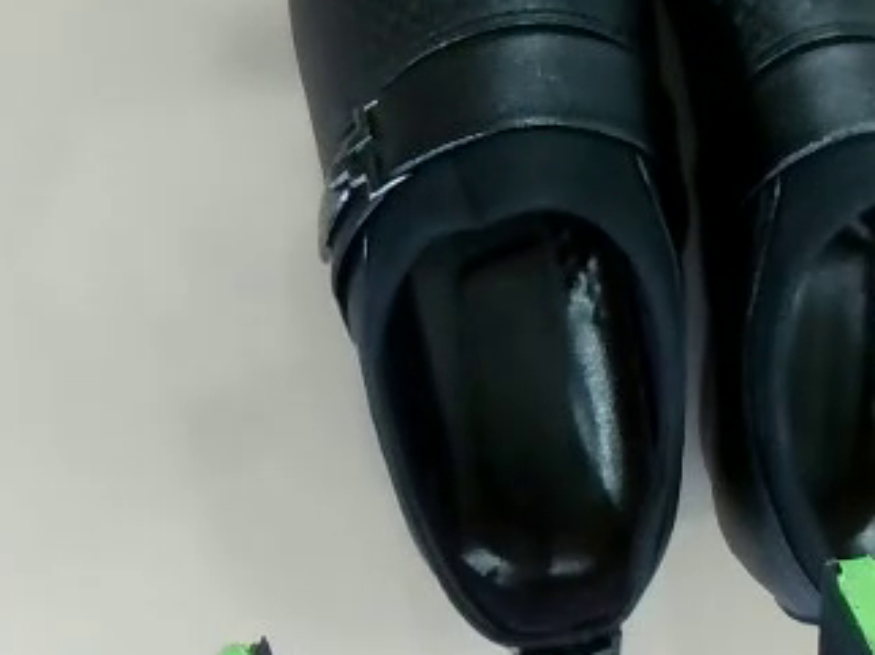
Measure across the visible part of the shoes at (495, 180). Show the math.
True size ≈ 7.3 cm
Opposite edges: (324, 203), (666, 158)
Size in pixels = √((666 − 324)² + (203 − 158)²) = 345 px
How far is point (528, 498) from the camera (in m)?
0.202
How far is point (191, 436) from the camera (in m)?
0.306
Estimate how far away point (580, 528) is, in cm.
20.3
